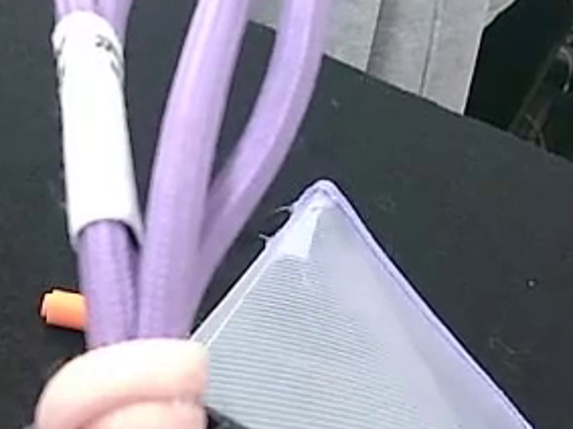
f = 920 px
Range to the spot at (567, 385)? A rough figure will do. 34 cm
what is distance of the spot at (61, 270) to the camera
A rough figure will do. 31 cm
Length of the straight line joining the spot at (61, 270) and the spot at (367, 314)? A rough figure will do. 11 cm
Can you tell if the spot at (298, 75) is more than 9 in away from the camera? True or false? false
